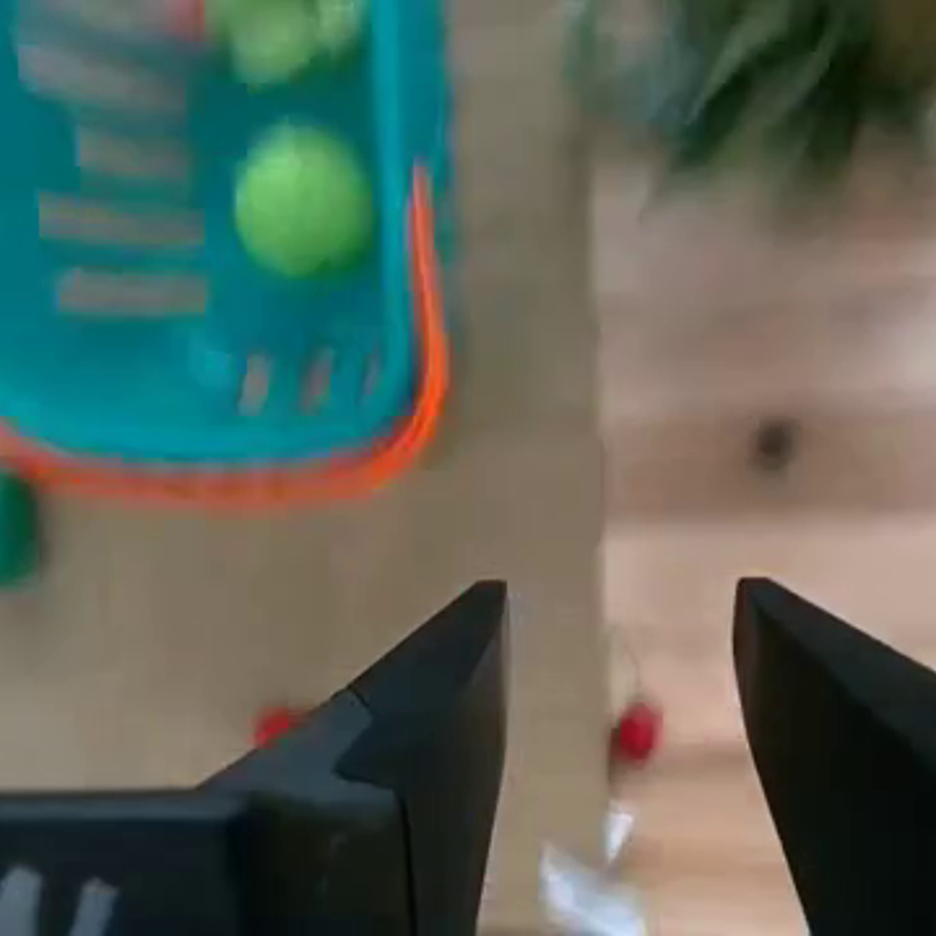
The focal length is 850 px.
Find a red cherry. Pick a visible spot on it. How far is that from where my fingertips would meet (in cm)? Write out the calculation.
Where the fingertips would meet: at (637, 613), depth ~ 10.9 cm
Red cherry: at (638, 724), depth ~ 33.9 cm
Forward = object depth - fingertip depth = 33.9 - 10.9 = 23.0 cm
Right of the fingertips ~ 2.3 cm
Down from the fingertips ~ 8.4 cm
Distance = sqrt(forward**2 + right**2 + down**2) = sqrt(23.0**2 + 2.3**2 + 8.4**2) = 24.6 cm
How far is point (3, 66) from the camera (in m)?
0.286
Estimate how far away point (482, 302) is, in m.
0.326
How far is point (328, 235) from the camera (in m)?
0.300
